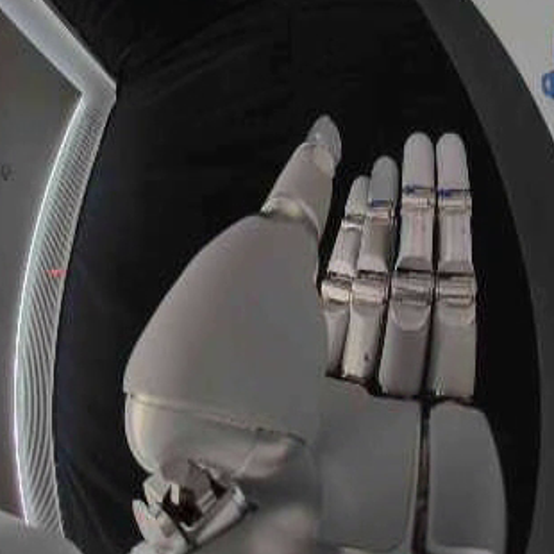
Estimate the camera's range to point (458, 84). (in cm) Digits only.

53.1

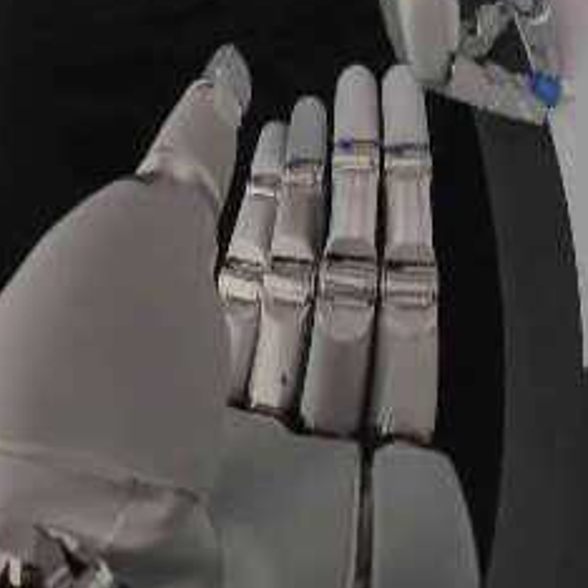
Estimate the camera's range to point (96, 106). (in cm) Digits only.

65.9

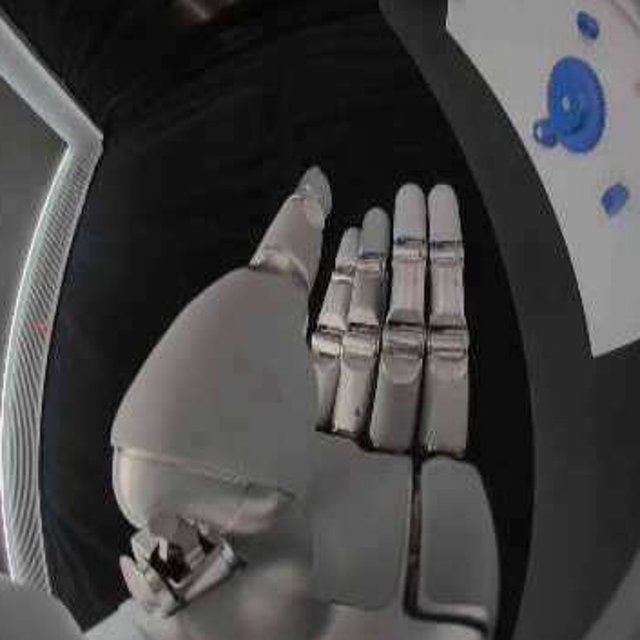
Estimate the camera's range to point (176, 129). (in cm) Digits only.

89.9

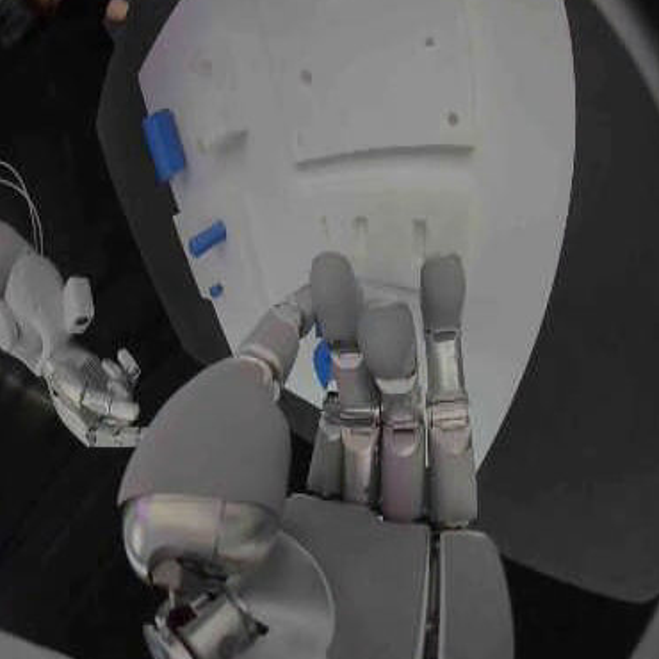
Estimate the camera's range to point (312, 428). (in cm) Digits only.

36.3

